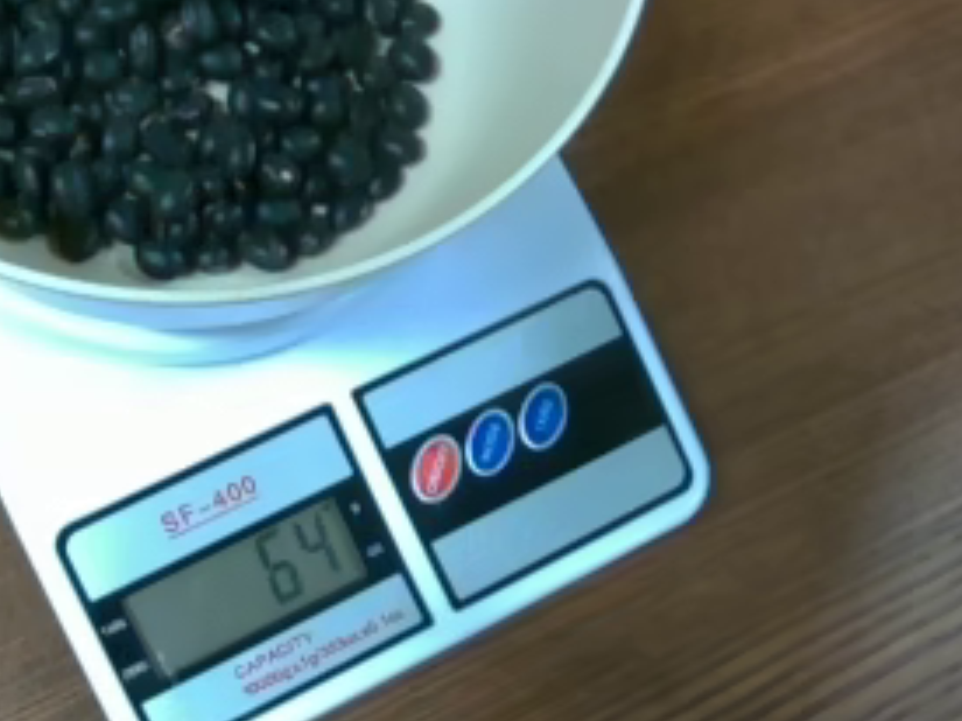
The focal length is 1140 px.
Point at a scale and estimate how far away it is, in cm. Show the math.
Position in the image: (302, 505)
Edges: (13, 516), (601, 238)
Size in the image = sqrt((601 - 13)**2 + (516 - 238)**2) = 650 px
Actual size ~ 15.0 cm
Depth = focal length * actual size / size in the image = 1140 * 15.0 / 650 = 26.3 cm
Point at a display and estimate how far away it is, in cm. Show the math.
Position in the image: (278, 568)
Edges: (144, 640), (348, 538)
Size in the image = sqrt((348 - 144)**2 + (640 - 538)**2) = 228 px
Actual size ~ 5.0 cm
Depth = focal length * actual size / size in the image = 1140 * 5.0 / 228 = 25.0 cm
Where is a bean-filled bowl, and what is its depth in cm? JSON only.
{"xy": [169, 78], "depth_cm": 23.9}
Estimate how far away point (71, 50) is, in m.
0.23
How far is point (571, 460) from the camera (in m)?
0.27
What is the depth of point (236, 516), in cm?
25.2
